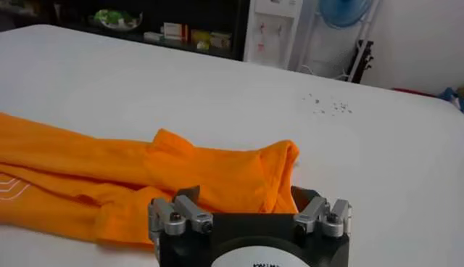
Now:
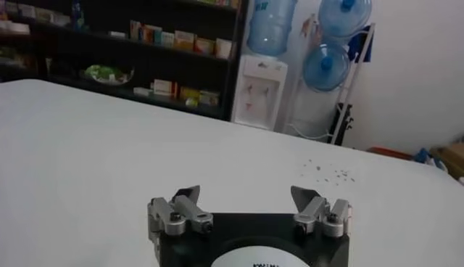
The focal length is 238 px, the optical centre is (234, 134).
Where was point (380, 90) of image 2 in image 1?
[407, 23]
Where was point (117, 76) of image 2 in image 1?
[127, 21]
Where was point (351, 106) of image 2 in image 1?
[372, 43]
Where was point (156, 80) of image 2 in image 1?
[165, 24]
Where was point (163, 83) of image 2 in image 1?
[173, 26]
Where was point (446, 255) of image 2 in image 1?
[422, 172]
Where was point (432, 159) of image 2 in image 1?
[457, 99]
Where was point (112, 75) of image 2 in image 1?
[121, 20]
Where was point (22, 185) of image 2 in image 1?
[51, 116]
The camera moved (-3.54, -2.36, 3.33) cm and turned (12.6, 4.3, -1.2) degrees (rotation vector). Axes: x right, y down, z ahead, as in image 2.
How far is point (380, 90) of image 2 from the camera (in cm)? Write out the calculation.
Same point in image 1: (407, 23)
Lens distortion: small
Corrected for the turn = (407, 23) rotated by (-12.6, -4.3, 1.2) degrees = (372, 88)
Disparity in x = 372 - 380 = -8 px, too small to triangulate
Depth by eye ≈ 174.6 cm
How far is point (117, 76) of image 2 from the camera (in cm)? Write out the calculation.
Same point in image 1: (127, 21)
Lens distortion: small
Corrected for the turn = (127, 21) rotated by (-12.6, -4.3, 1.2) degrees = (116, 75)
Disparity in x = 116 - 117 = -1 px, too small to triangulate
Depth by eye ≈ 182.9 cm
